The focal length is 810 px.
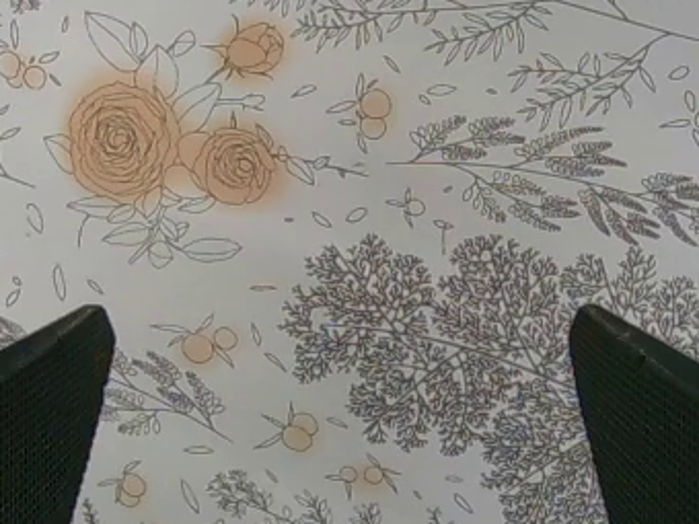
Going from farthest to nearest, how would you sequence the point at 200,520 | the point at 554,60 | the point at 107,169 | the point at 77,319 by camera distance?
the point at 200,520 → the point at 107,169 → the point at 554,60 → the point at 77,319

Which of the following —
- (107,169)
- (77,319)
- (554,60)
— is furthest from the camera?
(107,169)

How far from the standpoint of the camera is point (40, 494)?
0.116m

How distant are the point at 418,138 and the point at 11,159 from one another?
14.4 cm

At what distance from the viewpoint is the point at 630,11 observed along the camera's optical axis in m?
0.250

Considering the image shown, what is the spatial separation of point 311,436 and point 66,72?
154 millimetres

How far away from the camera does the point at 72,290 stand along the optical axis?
29.1cm

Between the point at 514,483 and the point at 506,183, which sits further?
the point at 514,483

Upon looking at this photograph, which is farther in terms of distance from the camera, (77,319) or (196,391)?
(196,391)

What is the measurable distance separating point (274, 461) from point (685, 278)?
0.155 m

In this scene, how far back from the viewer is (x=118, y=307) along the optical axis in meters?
0.290

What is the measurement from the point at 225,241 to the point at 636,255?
0.454 feet

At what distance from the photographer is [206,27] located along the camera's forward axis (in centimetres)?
26.7

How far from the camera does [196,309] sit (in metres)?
0.287

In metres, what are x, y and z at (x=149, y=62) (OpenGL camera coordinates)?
(-0.068, 0.068, -0.271)

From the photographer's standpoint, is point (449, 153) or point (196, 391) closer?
point (449, 153)

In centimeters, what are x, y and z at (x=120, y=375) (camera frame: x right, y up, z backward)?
(-8.3, -4.1, -29.5)

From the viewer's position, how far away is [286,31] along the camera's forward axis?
26.4 centimetres

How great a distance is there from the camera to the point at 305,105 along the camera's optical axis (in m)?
0.268

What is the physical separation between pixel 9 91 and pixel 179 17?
6.7 cm

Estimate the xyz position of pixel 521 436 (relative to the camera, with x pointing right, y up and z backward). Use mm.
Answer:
(59, -60, -283)

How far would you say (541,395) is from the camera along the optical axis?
0.915 feet

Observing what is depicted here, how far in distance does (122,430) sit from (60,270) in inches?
2.48
